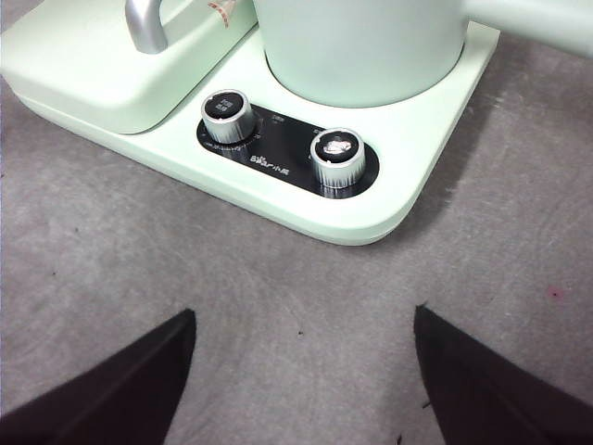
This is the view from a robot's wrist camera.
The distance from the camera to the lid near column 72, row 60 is 306 millimetres.
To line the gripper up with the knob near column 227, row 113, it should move 52 millimetres left and 38 millimetres up.
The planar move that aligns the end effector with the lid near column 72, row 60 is 169 millimetres left and 71 millimetres up.
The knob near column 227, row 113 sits 280 millimetres from the camera.
